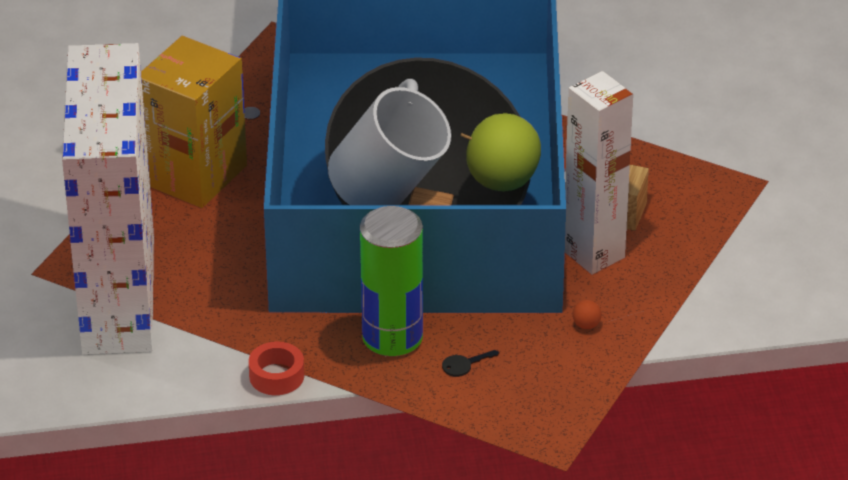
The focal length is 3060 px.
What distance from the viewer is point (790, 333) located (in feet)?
8.80

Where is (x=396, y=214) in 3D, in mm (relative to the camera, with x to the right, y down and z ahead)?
(-23, -22, 2600)

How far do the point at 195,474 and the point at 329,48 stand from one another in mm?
795

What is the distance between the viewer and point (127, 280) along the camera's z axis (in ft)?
8.57

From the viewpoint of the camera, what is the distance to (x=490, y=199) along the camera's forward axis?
2.79 meters

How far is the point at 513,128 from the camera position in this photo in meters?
2.70

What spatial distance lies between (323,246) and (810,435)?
116.1 centimetres

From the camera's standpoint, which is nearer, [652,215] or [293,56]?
[652,215]

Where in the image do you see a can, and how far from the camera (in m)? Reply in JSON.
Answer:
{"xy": [391, 281], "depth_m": 2.599}

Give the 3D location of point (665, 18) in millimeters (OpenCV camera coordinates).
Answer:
(240, -220, 3036)

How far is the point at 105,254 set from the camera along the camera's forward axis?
2591 mm

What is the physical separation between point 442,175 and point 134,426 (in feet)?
1.30

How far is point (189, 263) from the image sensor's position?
2756 millimetres

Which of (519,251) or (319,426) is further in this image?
(319,426)

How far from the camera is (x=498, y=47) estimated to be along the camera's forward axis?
2.98 metres

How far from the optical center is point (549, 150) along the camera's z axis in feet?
9.43

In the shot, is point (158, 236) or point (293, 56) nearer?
point (158, 236)

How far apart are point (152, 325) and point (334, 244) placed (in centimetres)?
18.0
